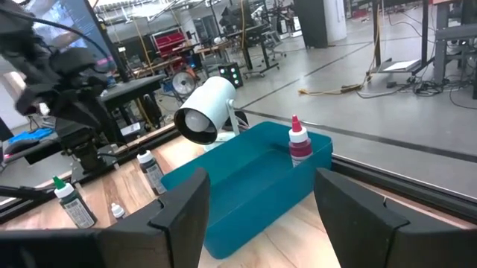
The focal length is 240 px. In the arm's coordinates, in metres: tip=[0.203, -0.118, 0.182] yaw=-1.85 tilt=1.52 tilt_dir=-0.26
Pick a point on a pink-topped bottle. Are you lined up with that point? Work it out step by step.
Pink-topped bottle: at (300, 141)
Where the gripper would land if lowered vertically: below the image
Gap right in the image ~ 0.058 m
Gap up in the image ~ 0.243 m
Image right, in the arm's axes = (cos(yaw), sin(yaw)) = (cos(-1.85), sin(-1.85)) = (-0.276, -0.961)
Image up, in the arm's axes = (-sin(yaw), cos(yaw)) = (0.961, -0.276)
Move = gap right * image right + gap up * image up = 0.058 * (-0.276, -0.961) + 0.243 * (0.961, -0.276) = (0.218, -0.123) m
Goal = tip + move = (0.203, -0.118) + (0.218, -0.123) = (0.421, -0.241) m
Distance to move = sqrt(0.218**2 + (-0.123)**2) = 0.250 m
Lined up (within 0.02 m)? 0.250 >= 0.02, so no
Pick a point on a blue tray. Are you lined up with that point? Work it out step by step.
Blue tray: at (256, 176)
Where the gripper would land if lowered vertically: below the image
Gap right in the image ~ -0.027 m
Gap up in the image ~ 0.308 m
Image right, in the arm's axes = (cos(yaw), sin(yaw)) = (cos(-1.85), sin(-1.85)) = (-0.276, -0.961)
Image up, in the arm's axes = (-sin(yaw), cos(yaw)) = (0.961, -0.276)
Move = gap right * image right + gap up * image up = -0.027 * (-0.276, -0.961) + 0.308 * (0.961, -0.276) = (0.303, -0.059) m
Goal = tip + move = (0.203, -0.118) + (0.303, -0.059) = (0.506, -0.177) m
Distance to move = sqrt(0.303**2 + (-0.059)**2) = 0.309 m
Lined up (within 0.02 m)? 0.309 >= 0.02, so no
